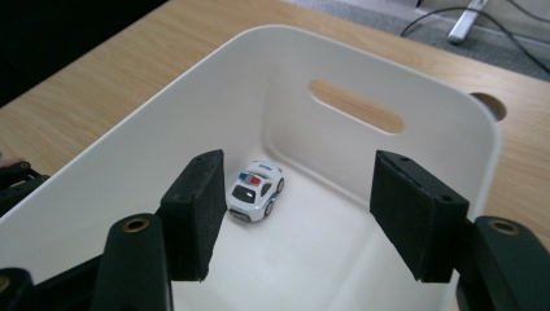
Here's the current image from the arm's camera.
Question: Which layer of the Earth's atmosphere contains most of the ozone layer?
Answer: The stratosphere

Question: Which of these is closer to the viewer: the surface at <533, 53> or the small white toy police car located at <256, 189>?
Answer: small white toy police car located at <256, 189>

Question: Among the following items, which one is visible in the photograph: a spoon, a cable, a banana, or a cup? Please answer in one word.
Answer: Cable

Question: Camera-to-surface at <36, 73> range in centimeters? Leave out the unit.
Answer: 94.8

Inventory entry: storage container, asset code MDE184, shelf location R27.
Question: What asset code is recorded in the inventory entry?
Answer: The recorded asset code is MDE184.

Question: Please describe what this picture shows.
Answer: The picture shows a small toy vehicle resting inside a white plastic container on a wooden surface, viewed between two black gripper fingers.

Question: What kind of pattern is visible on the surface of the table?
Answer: The table surface displays a light brown wood-grain pattern.

